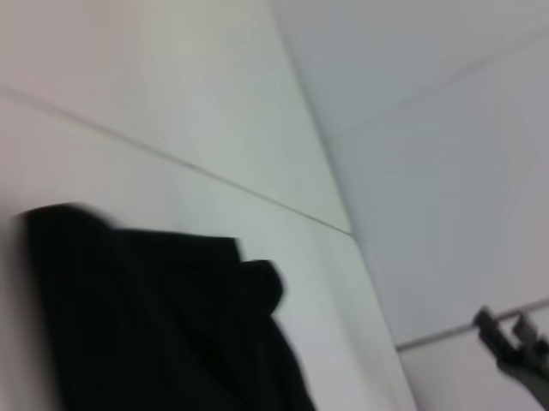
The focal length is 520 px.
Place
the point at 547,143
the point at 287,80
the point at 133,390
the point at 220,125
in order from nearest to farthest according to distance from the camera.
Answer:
the point at 133,390
the point at 220,125
the point at 547,143
the point at 287,80

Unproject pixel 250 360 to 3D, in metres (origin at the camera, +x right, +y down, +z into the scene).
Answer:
(-0.015, 0.126, 0.431)

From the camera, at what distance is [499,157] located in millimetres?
797

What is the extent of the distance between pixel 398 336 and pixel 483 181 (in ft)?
0.916

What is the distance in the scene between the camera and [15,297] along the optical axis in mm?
285

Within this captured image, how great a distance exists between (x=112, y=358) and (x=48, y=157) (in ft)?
0.457

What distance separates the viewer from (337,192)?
36.27 inches

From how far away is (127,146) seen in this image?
43.0cm

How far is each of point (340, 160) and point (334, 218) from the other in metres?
0.144

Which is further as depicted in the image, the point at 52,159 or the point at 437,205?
the point at 437,205

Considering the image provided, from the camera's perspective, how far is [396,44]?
904 millimetres

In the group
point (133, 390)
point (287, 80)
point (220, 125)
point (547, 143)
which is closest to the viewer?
point (133, 390)

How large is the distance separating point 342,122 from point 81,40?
23.09 inches

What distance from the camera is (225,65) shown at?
0.697 m

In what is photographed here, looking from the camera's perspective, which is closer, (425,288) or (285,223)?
(285,223)

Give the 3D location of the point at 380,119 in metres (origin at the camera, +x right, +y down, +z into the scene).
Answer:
(0.194, -0.155, 0.908)

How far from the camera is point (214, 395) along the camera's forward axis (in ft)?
1.225

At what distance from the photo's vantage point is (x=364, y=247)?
89.9 cm

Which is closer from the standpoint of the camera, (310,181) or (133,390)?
(133,390)

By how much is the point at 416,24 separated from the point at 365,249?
39.1 centimetres

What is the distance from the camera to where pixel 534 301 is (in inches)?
29.59

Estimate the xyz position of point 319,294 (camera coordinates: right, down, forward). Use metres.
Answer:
(0.064, 0.108, 0.659)

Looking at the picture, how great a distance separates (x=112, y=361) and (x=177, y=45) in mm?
395
